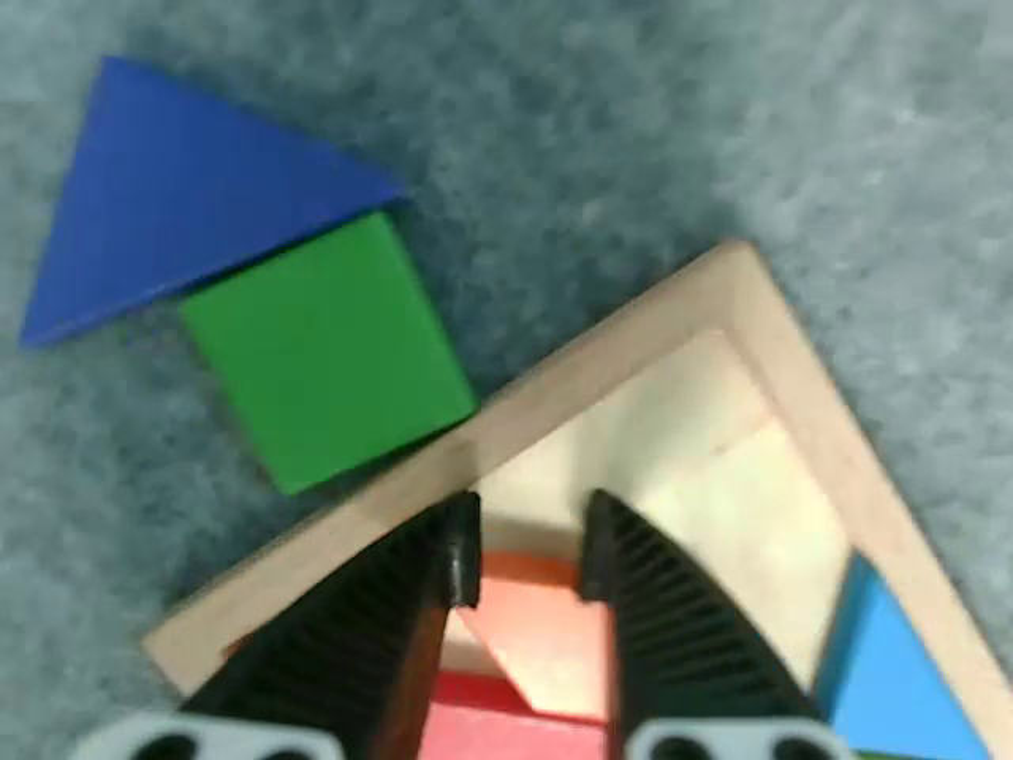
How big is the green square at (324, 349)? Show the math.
Physical size ≈ 3.5 cm
Opposite edges: (281, 255), (374, 456)
Size in pixels = √((374 - 281)² + (456 - 255)²) = 221 px
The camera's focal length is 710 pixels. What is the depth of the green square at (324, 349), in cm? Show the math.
Distance = focal length × physical size / size in pixels = 710 × 3.5 / 221 = 11.2 cm
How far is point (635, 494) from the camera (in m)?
0.126
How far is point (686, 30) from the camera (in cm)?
11.3
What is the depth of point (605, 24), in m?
0.113
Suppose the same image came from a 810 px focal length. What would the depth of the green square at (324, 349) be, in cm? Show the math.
Distance = focal length × physical size / size in pixels = 810 × 3.5 / 221 = 12.8 cm
